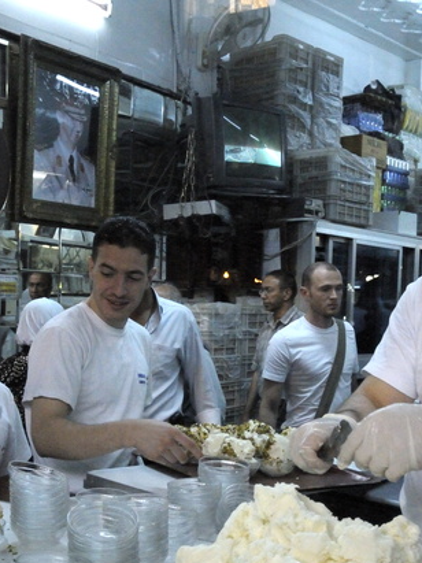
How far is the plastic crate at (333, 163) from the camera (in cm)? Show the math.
Endpoints: (291, 164), (371, 165)
Actual span ≈ 22.6 cm
Apparent span = sqrt((371 - 291)^2 + (165 - 164)^2) = 80 px
Focal length ≈ 730 px
Distance from the camera = focal length * actual span / apparent span = 730 * 22.6 / 80 = 206.2 cm
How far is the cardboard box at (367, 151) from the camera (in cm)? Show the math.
Endpoints: (341, 136), (387, 160)
Actual span ≈ 14.7 cm
Apparent span = sqrt((387 - 341)^2 + (160 - 136)^2) = 52 px
Distance from the camera = focal length * actual span / apparent span = 730 * 14.7 / 52 = 206.4 cm
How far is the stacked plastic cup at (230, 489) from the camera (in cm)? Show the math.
Endpoints: (217, 457), (217, 530)
Actual span ≈ 15.2 cm
Apparent span = 530 - 457 = 73 px
Distance from the camera = focal length * actual span / apparent span = 730 * 15.2 / 73 = 152.0 cm
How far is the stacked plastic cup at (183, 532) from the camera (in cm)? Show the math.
Endpoints: (173, 503), (174, 556)
Actual span ≈ 10.1 cm
Apparent span = sqrt((174 - 173)^2 + (556 - 503)^2) = 53 px
Distance from the camera = focal length * actual span / apparent span = 730 * 10.1 / 53 = 139.1 cm
